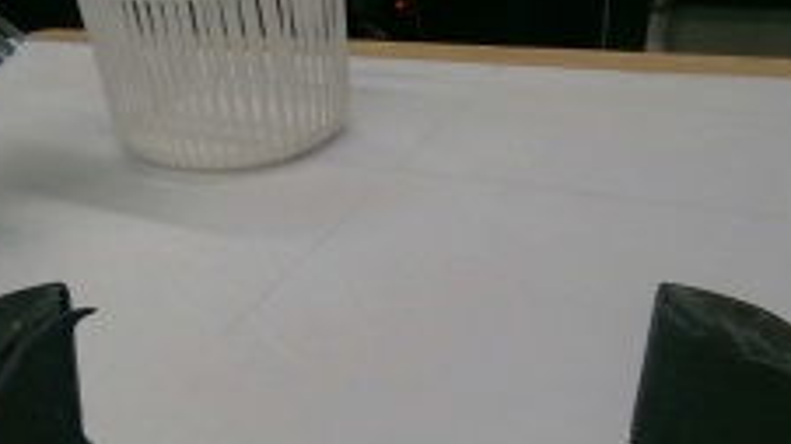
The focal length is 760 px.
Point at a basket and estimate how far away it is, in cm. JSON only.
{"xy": [208, 1], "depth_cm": 31.1}
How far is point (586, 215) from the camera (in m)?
0.290
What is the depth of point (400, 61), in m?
0.478
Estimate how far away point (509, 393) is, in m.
0.213
